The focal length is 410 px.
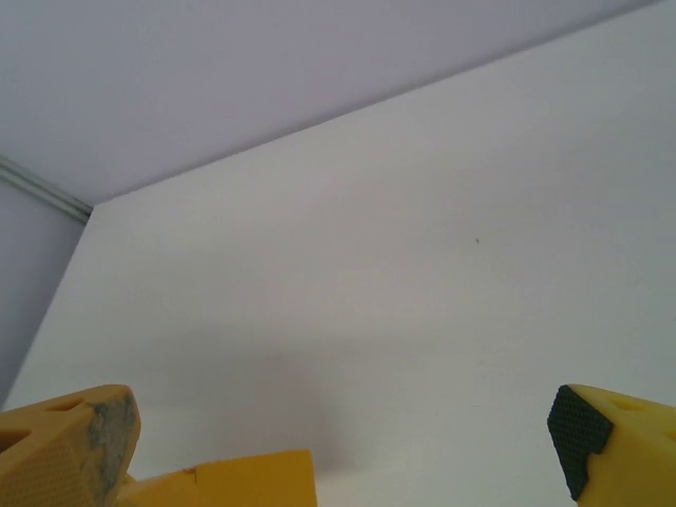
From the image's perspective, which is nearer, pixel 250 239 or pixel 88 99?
pixel 250 239

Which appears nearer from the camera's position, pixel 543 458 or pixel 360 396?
pixel 543 458

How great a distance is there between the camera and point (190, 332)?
51.8 centimetres

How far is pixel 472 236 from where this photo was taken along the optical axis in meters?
0.39

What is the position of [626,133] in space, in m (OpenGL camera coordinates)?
(0.252, 0.105, -0.359)

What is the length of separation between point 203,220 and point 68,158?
12.90 inches

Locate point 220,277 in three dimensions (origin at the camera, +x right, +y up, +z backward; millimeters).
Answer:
(-156, -32, -538)

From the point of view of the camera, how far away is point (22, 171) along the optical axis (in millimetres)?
770

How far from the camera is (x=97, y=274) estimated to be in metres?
0.70

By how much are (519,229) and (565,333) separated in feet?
0.33

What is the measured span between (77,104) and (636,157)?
71.6 centimetres

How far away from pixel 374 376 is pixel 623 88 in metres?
0.35

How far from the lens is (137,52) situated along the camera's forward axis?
0.53m

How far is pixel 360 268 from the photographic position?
43.4 cm

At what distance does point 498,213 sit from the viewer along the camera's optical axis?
1.264 ft

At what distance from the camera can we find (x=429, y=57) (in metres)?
0.51

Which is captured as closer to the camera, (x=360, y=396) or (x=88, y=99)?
(x=360, y=396)
